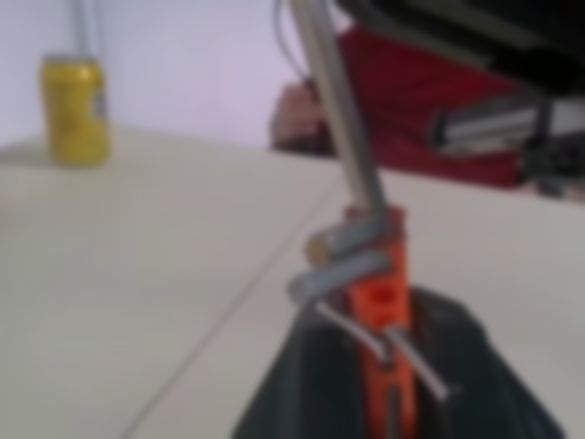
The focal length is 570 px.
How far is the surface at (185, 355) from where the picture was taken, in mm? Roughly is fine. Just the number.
335

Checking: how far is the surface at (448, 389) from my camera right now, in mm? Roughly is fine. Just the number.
65

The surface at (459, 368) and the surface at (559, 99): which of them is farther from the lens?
surface at (559, 99)

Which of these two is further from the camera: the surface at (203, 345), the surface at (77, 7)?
surface at (77, 7)

